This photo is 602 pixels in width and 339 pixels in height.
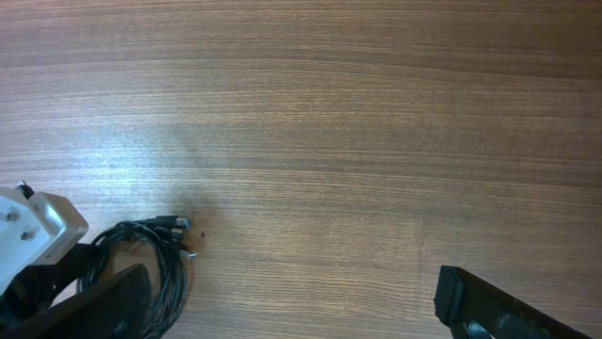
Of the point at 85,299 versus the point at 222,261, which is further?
the point at 222,261

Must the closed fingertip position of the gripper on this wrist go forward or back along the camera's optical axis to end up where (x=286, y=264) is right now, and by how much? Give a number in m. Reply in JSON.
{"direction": "forward", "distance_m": 0.231}

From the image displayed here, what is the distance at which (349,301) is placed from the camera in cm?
31.5

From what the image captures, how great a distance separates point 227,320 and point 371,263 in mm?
164

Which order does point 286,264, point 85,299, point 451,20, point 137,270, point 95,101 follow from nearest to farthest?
point 85,299 → point 137,270 → point 286,264 → point 451,20 → point 95,101

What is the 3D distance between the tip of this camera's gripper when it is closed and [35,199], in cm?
22.2

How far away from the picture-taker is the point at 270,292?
32.3cm

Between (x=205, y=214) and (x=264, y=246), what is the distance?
0.076 meters

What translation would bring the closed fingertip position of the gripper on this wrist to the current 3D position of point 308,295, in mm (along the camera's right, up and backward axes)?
(12, -97, -224)

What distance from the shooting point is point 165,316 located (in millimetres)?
323

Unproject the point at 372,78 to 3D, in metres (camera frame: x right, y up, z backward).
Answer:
(0.084, 0.103, -0.348)

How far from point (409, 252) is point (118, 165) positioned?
34.3 centimetres

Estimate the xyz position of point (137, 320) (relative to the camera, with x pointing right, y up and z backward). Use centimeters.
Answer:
(-4.6, -4.4, -8.8)

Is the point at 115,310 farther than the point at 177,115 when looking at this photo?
No

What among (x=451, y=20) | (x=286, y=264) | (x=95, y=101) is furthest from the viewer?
(x=95, y=101)

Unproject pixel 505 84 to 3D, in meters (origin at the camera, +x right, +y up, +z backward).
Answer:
(0.229, 0.093, -0.334)

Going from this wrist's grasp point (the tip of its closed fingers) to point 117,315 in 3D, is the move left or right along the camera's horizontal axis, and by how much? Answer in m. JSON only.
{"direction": "left", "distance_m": 0.047}

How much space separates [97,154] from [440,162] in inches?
15.58

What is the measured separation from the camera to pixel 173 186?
349mm

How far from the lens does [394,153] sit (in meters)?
0.333

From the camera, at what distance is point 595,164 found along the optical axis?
31.4 centimetres

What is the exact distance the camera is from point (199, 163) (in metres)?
0.350

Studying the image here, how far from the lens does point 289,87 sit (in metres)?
0.354

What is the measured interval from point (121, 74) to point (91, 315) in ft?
1.253

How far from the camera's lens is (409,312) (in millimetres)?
308

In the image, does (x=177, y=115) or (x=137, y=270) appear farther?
(x=177, y=115)
